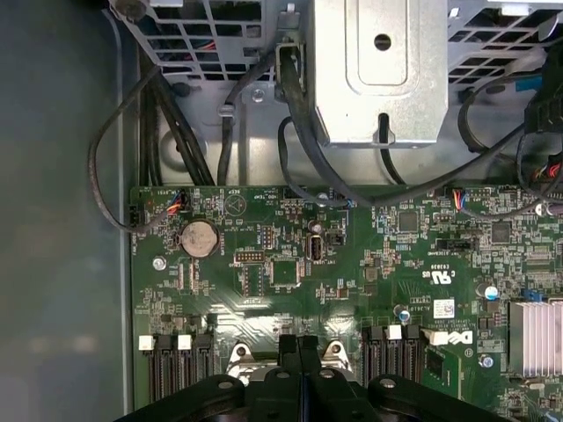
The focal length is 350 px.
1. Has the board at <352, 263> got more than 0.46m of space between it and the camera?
Nope
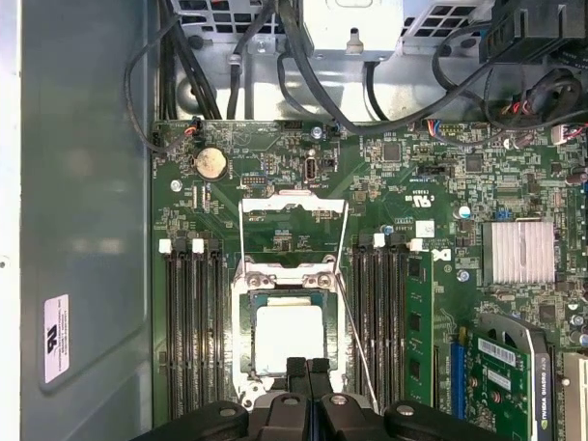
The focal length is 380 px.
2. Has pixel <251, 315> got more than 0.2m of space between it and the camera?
Yep
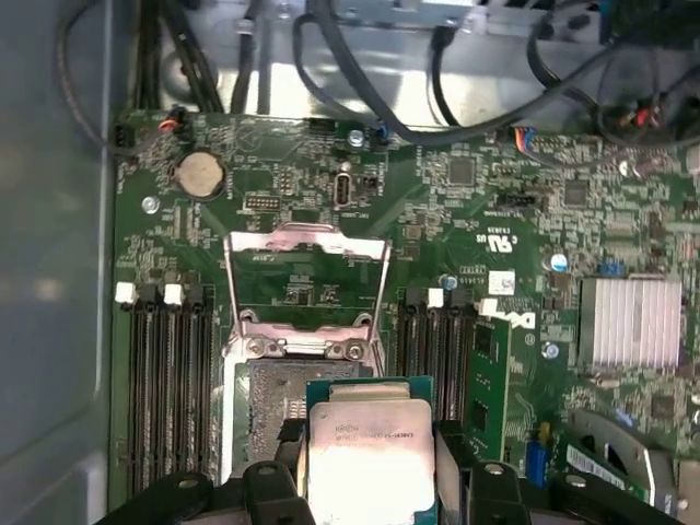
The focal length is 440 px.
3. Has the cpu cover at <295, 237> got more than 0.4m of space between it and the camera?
Nope
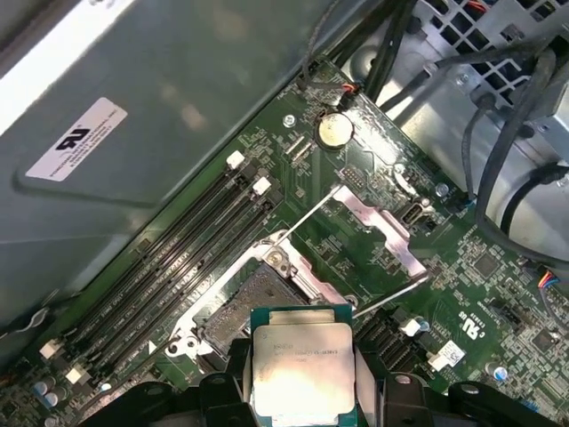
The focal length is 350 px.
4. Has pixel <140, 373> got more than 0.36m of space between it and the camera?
Nope
